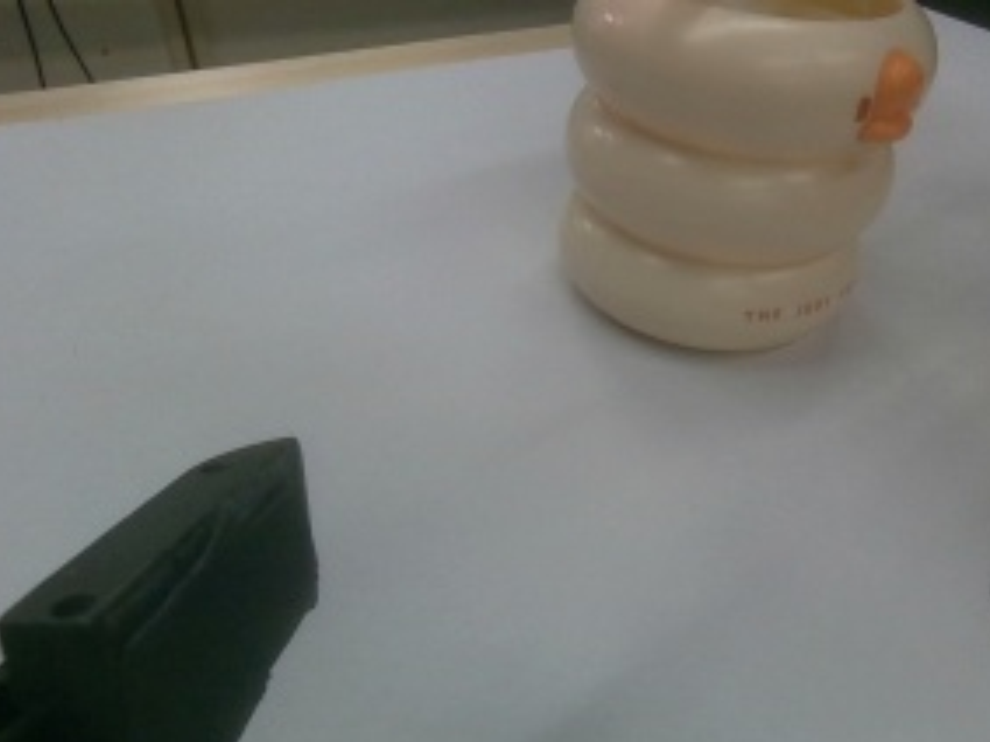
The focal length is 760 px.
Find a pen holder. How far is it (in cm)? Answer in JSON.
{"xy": [732, 194], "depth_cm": 20.5}
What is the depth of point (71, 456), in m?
0.19
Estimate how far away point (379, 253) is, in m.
0.27
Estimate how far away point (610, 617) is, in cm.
17.3
